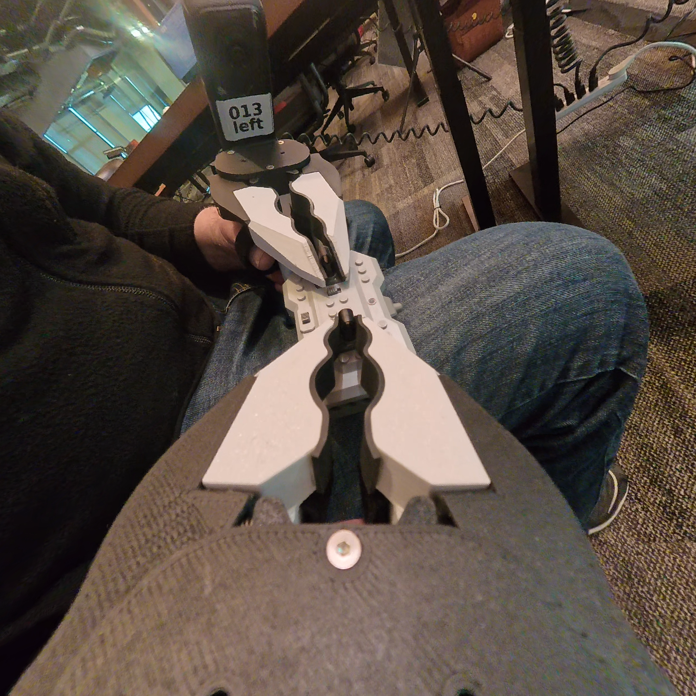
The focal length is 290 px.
Compare the depth of point <376, 23> and point <575, 131>. Which is farther? Point <376, 23>
Is the distance from the camera to point <162, 75> greater than the distance to point <415, 415>? Yes
camera to point <558, 36> longer than camera to point <118, 99>? No
How far does the camera sit from point <641, 8>? [cm] No need to be exact. 125 centimetres
How far do you reckon point <641, 8> is from point <162, 75>? [cm] No need to be exact. 586 centimetres
